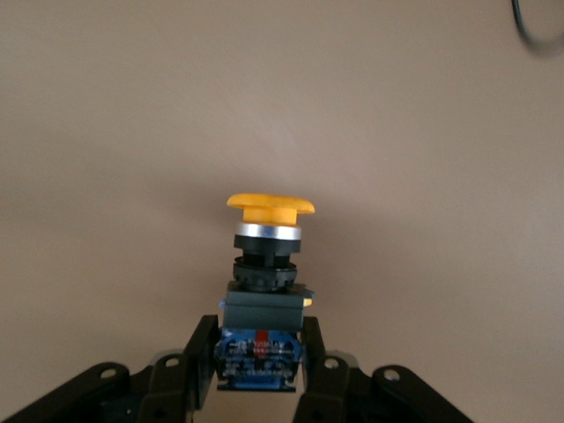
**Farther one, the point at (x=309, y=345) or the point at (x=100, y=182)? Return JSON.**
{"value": "point at (x=100, y=182)"}

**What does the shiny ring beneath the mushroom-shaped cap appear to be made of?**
The shiny ring appears to be made of metal.

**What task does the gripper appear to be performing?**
The gripper appears to be grasping or holding a push-button switch assembly between its fingers.

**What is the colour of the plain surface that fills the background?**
The background surface is a beige-brown colour.

